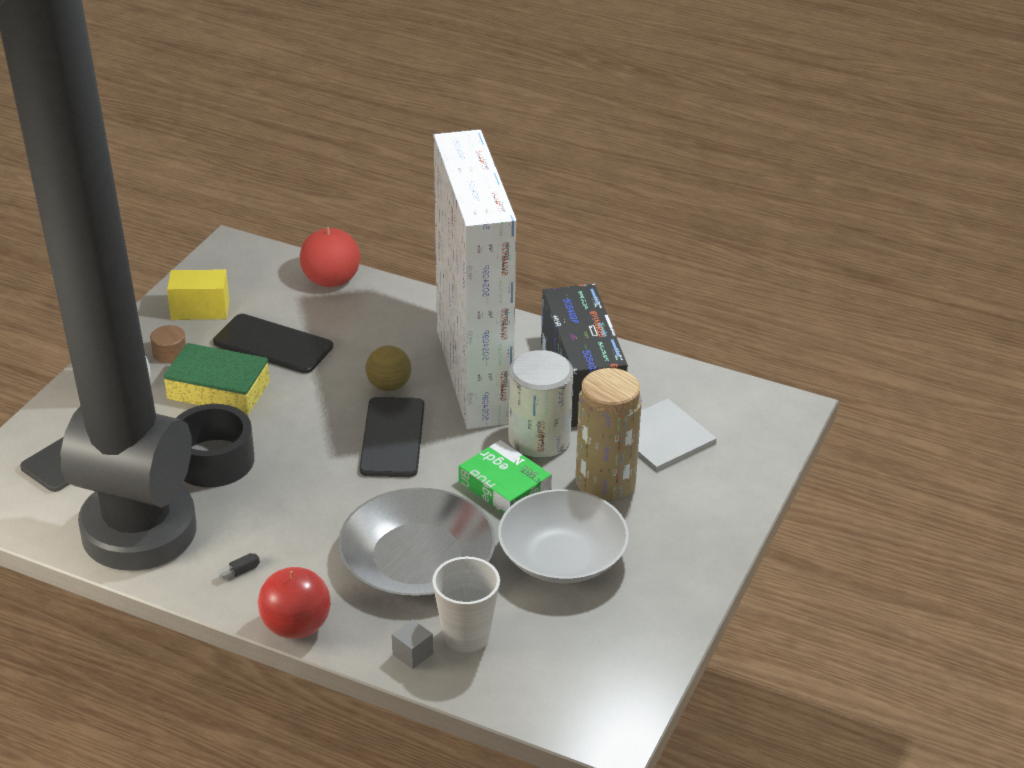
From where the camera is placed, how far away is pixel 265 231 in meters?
3.609

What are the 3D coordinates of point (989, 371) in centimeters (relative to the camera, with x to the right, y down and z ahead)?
(86.5, -2.3, 327.7)

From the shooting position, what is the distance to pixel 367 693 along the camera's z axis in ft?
6.114

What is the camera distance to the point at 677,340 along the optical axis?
3340 millimetres

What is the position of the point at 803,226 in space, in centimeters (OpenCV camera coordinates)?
(58.8, -31.7, 364.6)

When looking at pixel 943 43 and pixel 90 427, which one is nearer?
pixel 90 427

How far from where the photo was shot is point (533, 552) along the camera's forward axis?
200.6cm

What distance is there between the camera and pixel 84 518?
1.995 m

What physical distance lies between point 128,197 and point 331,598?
1.945m

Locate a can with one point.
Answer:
[540, 403]

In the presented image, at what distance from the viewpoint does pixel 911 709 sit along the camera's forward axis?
8.664 feet

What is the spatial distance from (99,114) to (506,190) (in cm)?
210.6

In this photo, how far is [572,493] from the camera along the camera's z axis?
2.037m

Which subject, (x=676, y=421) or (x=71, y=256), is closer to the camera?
(x=71, y=256)

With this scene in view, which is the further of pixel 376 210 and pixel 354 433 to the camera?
pixel 376 210

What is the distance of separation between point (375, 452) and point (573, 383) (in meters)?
0.248

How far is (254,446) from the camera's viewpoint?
2149mm

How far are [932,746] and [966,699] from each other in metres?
0.112
